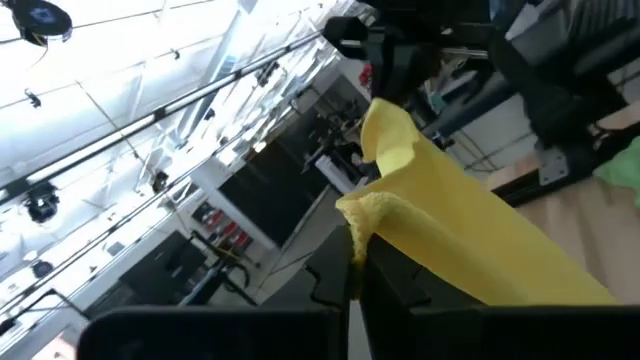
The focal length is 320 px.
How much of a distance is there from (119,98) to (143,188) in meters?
1.562

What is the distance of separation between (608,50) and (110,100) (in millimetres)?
4107

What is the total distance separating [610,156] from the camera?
0.554 meters

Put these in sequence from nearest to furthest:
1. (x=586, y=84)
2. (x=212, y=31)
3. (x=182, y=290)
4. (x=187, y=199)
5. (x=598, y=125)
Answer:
(x=598, y=125) < (x=586, y=84) < (x=182, y=290) < (x=212, y=31) < (x=187, y=199)

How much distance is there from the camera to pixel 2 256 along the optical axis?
359.8cm

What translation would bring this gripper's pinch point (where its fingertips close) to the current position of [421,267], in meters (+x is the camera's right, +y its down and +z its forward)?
(0.013, 0.000, -0.035)

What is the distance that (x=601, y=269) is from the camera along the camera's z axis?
1.433 ft

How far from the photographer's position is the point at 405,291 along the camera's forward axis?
0.208 ft

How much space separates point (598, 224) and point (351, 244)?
57.8 centimetres

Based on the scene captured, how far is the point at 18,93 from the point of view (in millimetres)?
2665

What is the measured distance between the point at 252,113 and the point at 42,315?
3.451 meters

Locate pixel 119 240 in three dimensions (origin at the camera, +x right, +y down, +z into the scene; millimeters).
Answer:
(-2785, 790, 4399)

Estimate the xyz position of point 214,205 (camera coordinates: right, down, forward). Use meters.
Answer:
(-1.581, 0.330, 4.726)

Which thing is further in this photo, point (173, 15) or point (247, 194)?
point (247, 194)

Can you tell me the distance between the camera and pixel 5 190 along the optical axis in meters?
2.086

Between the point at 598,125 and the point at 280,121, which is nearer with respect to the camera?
the point at 598,125

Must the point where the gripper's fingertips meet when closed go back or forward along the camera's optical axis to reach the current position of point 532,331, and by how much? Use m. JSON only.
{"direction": "back", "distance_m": 0.075}

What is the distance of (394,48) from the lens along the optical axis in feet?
1.065

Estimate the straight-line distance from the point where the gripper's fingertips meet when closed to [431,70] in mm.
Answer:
265

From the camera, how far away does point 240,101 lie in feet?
16.020

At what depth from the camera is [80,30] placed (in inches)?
107.45

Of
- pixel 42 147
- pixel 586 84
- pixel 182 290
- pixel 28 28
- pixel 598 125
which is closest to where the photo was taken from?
pixel 598 125

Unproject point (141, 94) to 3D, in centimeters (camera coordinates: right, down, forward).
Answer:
(-214.4, -104.6, 380.0)

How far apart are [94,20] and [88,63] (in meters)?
0.439

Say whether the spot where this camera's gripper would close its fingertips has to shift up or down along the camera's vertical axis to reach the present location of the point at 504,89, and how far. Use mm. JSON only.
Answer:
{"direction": "up", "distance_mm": 271}

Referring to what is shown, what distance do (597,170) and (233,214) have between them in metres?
4.591
